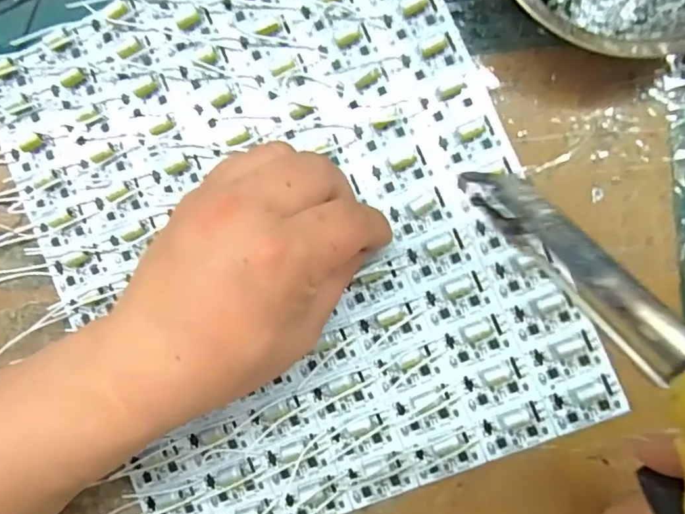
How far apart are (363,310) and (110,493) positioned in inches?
6.72

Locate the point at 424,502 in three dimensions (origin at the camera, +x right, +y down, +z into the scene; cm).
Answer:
(3.9, 12.2, 26.8)

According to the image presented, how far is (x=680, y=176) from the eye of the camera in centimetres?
26.3

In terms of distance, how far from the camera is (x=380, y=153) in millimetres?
263

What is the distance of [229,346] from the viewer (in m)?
0.18

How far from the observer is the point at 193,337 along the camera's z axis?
18.1cm

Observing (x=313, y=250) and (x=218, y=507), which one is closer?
(x=313, y=250)

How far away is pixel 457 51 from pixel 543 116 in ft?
0.17

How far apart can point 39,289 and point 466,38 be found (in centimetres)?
26.2

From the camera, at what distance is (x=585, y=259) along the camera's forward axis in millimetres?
187

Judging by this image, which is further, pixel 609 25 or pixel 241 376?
pixel 609 25

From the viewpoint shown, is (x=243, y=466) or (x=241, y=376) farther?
(x=243, y=466)

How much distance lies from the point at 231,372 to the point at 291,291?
1.46 inches

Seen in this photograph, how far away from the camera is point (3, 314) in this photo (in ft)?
0.89

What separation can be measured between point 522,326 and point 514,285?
20 millimetres

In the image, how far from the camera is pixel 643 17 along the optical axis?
0.26 metres

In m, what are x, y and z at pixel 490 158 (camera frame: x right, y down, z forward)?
(0.071, -0.048, 0.262)

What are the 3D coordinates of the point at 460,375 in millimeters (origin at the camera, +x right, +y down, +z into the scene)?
(57, 58, 265)

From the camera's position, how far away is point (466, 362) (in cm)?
26.4

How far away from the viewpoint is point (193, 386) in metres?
0.19

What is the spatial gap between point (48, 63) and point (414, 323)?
0.24 m
